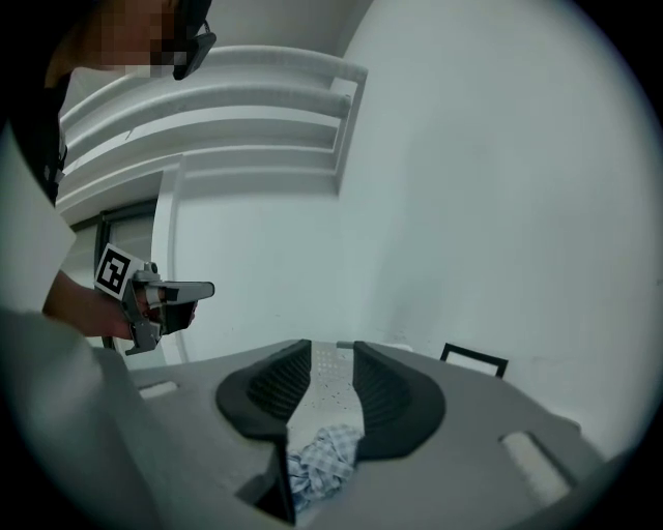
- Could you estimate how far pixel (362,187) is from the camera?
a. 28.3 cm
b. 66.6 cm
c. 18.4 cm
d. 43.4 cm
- b. 66.6 cm
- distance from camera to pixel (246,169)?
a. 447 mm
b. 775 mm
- b. 775 mm
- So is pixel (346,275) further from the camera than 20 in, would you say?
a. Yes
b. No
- a. Yes
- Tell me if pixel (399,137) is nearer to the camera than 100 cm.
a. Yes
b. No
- a. Yes
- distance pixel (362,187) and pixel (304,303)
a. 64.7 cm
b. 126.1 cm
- a. 64.7 cm
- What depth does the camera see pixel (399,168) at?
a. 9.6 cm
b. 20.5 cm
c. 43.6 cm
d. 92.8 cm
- c. 43.6 cm
